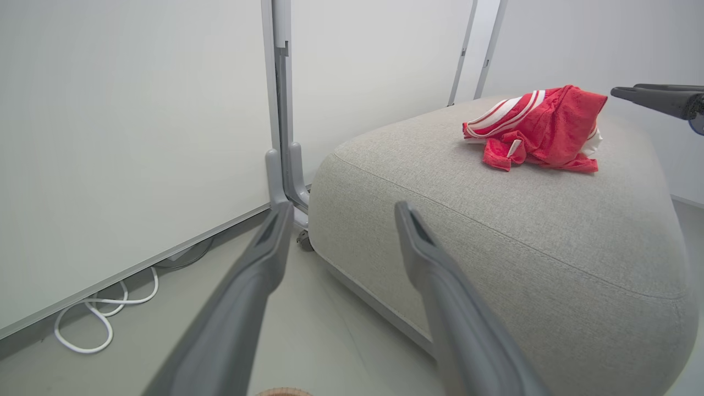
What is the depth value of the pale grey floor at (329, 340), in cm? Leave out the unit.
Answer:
53.0
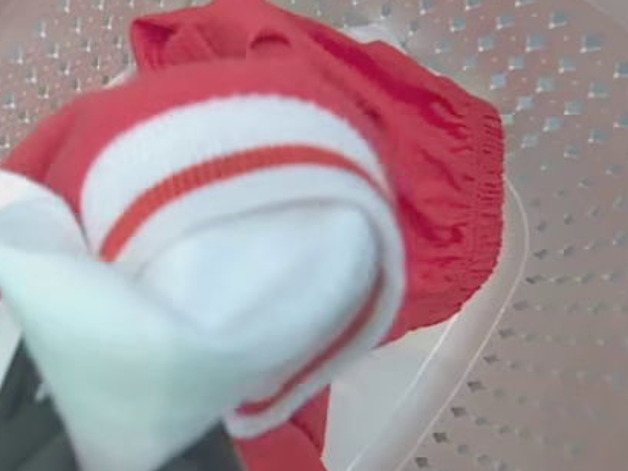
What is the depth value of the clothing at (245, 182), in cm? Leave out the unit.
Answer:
8.4
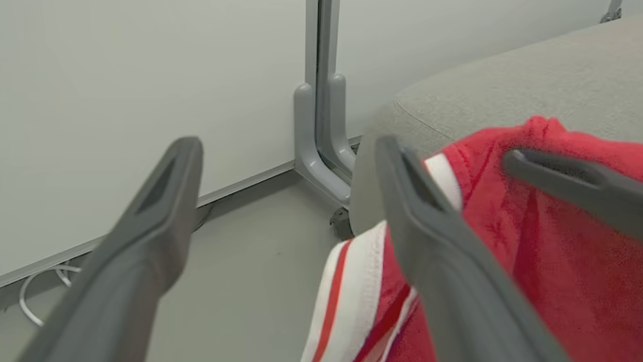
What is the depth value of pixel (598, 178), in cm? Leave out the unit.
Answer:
13.8
